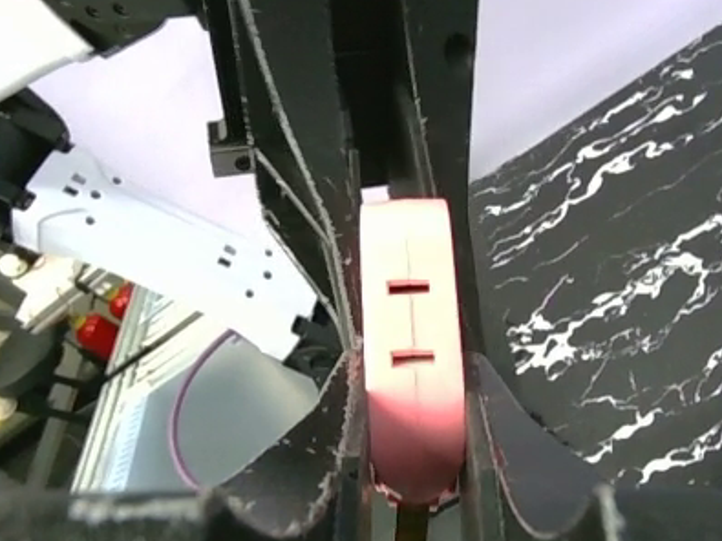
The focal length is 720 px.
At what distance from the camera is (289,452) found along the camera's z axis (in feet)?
0.304

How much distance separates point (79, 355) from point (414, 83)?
102.10 inches

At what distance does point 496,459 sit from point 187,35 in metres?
0.703

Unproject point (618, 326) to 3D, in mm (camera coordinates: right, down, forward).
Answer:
(187, 40, 505)

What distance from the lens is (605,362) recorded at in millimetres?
494

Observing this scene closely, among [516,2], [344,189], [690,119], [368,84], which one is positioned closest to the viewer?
[344,189]

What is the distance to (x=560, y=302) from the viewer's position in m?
0.559

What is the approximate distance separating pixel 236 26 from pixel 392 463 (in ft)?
0.361

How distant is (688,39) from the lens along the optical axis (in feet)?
2.115

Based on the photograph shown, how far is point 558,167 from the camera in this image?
26.08 inches

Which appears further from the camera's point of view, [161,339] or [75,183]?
[161,339]

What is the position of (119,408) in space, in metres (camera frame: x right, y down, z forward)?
(-0.319, 0.184, 0.986)

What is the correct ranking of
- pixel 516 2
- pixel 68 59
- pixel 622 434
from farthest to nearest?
pixel 516 2 > pixel 622 434 > pixel 68 59

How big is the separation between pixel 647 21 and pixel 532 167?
0.189 m

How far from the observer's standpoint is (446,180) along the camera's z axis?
0.578 ft

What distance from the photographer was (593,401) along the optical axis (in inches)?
18.98

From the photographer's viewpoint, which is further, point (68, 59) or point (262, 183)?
point (68, 59)

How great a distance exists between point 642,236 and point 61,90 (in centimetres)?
59.6

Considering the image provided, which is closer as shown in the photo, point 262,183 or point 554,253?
point 262,183

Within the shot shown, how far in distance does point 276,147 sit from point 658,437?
345 millimetres

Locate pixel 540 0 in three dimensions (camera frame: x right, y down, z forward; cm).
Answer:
(17.6, -26.4, 68.7)

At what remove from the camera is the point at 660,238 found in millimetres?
527

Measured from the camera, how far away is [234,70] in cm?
20.0
